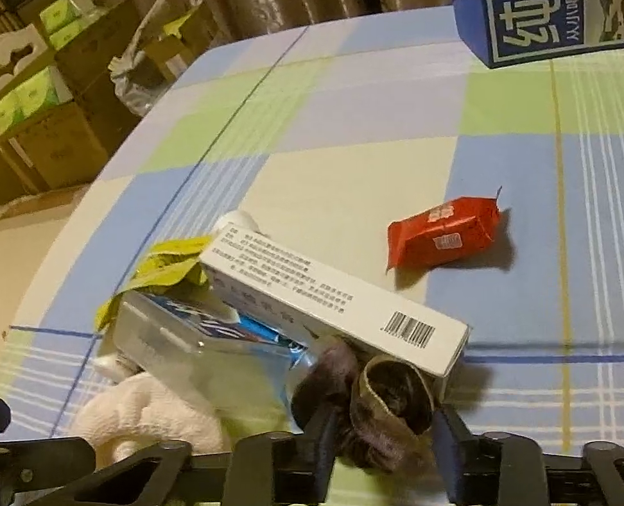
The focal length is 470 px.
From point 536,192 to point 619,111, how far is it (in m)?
0.115

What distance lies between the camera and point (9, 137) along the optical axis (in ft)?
3.324

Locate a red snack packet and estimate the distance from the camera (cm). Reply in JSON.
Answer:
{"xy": [441, 238], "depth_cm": 23.2}

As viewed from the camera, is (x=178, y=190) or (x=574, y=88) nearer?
(x=574, y=88)

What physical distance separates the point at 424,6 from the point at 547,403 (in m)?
1.361

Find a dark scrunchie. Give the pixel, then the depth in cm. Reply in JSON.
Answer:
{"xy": [384, 407], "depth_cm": 13.6}

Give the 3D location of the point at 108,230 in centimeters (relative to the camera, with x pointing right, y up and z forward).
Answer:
(-17.5, 2.2, 38.9)

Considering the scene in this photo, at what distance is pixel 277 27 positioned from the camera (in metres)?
1.468

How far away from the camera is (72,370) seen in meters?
0.293

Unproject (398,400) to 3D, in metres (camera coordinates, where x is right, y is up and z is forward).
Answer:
(0.027, -0.047, 0.146)

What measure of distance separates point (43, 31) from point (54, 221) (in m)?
0.593

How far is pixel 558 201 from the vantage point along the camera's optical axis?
0.821 feet

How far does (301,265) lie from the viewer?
213mm

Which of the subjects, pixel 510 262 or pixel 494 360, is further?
pixel 510 262

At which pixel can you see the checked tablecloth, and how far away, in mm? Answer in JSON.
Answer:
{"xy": [577, 253], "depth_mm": 223}

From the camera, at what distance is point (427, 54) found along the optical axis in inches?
16.50

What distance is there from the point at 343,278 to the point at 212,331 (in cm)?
6.1

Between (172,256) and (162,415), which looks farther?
(172,256)

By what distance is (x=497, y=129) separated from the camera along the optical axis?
311 millimetres

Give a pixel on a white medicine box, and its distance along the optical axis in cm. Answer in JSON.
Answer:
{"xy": [333, 306], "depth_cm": 19.8}

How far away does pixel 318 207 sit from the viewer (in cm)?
31.4
